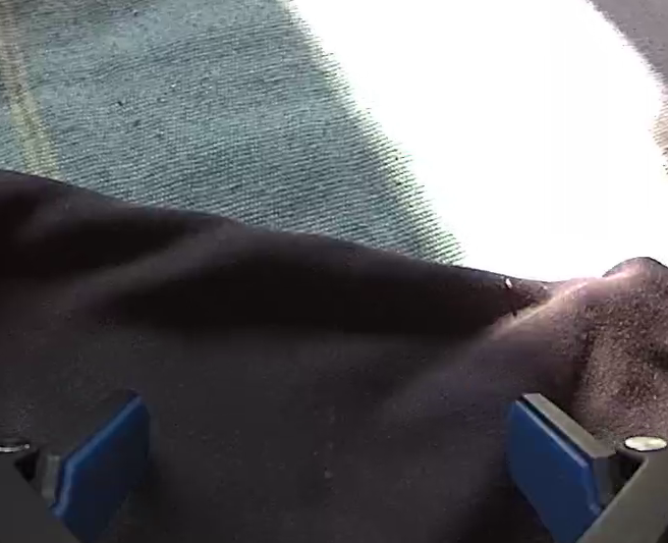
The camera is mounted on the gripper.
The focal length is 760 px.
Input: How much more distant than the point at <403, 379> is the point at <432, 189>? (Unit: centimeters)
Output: approx. 3.4 cm
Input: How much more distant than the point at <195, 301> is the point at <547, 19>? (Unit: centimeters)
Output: approx. 8.9 cm
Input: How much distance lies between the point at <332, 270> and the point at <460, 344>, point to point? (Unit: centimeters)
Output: approx. 3.8 cm
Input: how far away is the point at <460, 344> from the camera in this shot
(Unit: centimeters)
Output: approx. 19.2 cm
